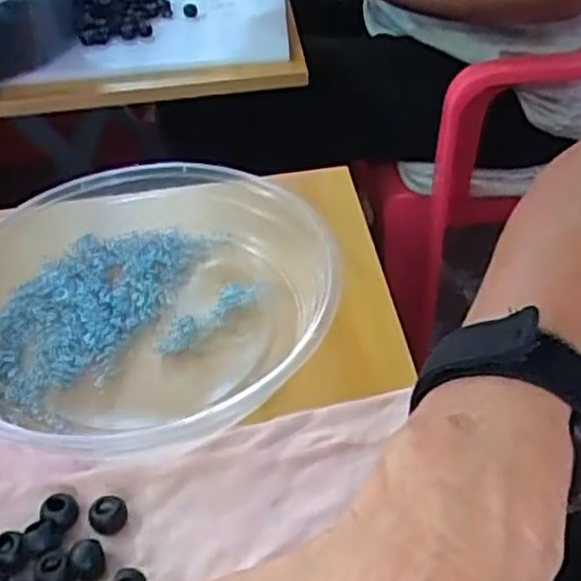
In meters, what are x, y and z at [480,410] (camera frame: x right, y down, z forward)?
(0.053, 0.034, 0.215)

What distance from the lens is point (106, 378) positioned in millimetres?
387

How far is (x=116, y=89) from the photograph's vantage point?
2.417ft

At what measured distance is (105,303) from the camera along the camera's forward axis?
420 mm

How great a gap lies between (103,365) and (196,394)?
0.170ft

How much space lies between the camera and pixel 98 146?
3.149 feet

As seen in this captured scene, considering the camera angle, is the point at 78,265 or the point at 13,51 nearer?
the point at 78,265

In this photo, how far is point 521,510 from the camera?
19.3cm

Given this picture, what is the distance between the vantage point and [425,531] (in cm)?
19.2

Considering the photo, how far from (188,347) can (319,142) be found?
66.7cm

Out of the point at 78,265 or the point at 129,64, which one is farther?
the point at 129,64

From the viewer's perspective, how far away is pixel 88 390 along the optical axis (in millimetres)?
382

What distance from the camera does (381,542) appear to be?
194 mm

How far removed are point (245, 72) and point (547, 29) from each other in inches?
11.74

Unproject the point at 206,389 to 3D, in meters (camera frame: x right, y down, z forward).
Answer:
(-0.043, 0.049, 0.385)

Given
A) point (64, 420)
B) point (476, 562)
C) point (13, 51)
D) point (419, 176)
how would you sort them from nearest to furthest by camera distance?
point (476, 562)
point (64, 420)
point (13, 51)
point (419, 176)

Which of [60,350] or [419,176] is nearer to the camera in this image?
[60,350]

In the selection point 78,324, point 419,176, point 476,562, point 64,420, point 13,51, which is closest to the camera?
point 476,562

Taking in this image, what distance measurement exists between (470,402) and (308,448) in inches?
5.64

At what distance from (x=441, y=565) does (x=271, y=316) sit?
9.64 inches

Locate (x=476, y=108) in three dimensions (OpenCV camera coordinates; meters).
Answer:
(0.180, -0.176, 0.722)

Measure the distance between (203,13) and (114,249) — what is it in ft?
1.506

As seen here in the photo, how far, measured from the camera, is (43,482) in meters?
0.341
